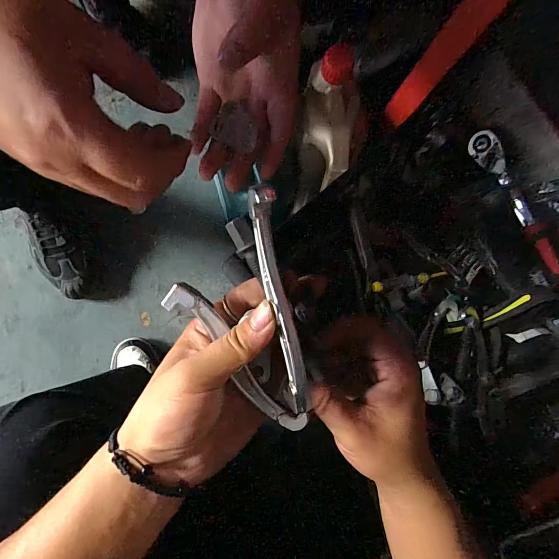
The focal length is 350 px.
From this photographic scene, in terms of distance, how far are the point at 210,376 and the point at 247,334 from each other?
0.031 metres

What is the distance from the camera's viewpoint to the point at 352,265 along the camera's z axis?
0.484m

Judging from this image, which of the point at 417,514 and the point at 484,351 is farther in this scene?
the point at 484,351

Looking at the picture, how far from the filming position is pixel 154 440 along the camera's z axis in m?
0.191

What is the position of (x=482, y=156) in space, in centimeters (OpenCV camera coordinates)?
(28.1, -16.7, 49.7)

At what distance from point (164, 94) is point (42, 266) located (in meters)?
0.591

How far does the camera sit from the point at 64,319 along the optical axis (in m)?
0.711

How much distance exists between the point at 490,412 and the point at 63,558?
18.77 inches

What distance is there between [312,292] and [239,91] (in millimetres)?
193

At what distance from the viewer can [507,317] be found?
18.50 inches

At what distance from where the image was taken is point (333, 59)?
52.2 cm

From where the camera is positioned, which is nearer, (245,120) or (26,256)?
(245,120)

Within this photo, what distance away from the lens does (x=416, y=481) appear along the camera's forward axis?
0.791ft

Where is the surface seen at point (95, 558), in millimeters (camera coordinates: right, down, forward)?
(-105, 160, 189)

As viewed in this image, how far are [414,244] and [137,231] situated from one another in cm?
51.7

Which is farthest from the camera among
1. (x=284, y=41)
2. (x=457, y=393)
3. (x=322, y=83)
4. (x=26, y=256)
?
(x=26, y=256)

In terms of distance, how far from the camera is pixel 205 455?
0.211 m

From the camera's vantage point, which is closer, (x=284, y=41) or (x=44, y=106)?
(x=44, y=106)

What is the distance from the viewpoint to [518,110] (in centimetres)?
47.7

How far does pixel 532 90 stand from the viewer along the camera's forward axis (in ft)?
1.510

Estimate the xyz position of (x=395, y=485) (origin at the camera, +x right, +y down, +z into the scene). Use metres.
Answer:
(0.084, 0.150, 0.243)

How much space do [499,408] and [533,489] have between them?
0.102m

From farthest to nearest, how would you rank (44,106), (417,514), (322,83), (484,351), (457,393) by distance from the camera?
(322,83) → (484,351) → (457,393) → (417,514) → (44,106)
